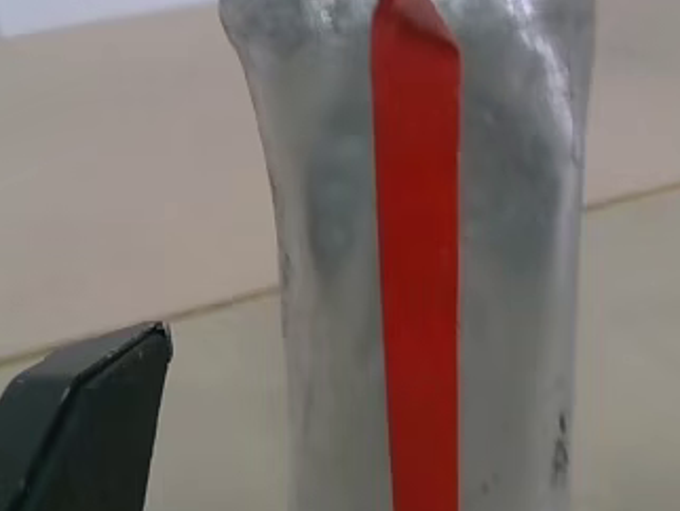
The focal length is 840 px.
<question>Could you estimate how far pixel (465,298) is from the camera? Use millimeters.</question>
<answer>114mm</answer>
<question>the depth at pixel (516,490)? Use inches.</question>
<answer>5in</answer>
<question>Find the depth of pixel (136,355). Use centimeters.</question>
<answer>9cm</answer>
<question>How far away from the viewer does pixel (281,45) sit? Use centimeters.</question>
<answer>10cm</answer>
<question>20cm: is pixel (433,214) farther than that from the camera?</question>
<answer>no</answer>
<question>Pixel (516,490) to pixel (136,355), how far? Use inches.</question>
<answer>3in</answer>
